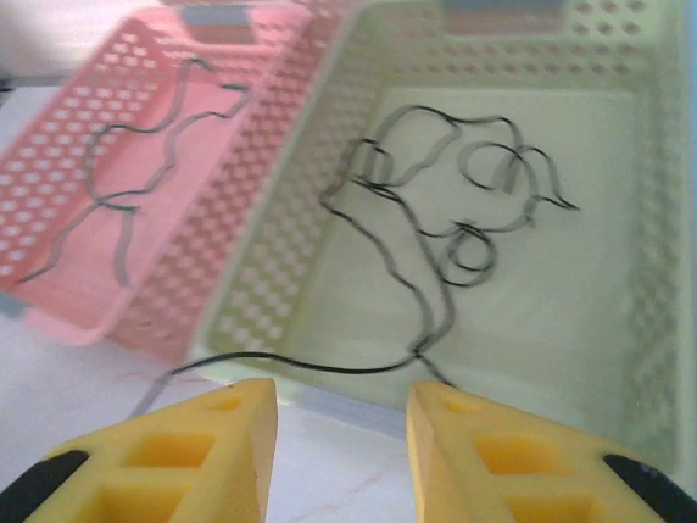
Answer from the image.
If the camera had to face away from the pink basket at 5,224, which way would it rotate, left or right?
right
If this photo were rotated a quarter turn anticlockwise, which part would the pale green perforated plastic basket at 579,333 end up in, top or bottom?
top
